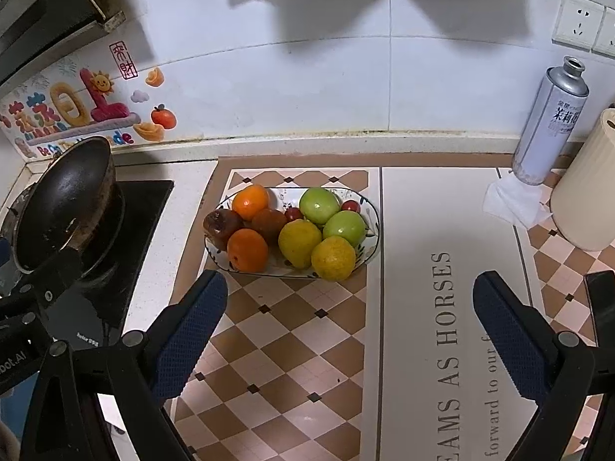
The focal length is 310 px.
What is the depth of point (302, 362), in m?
0.358
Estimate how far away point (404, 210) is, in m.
0.501
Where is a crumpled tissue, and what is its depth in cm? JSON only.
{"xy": [513, 199], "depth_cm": 47.8}
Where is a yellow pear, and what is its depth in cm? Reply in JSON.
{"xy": [300, 242], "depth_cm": 40.6}
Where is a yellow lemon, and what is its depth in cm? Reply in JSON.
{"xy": [332, 257], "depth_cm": 37.4}
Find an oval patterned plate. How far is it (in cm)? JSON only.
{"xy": [374, 227], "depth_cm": 45.8}
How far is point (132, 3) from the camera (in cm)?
33.6
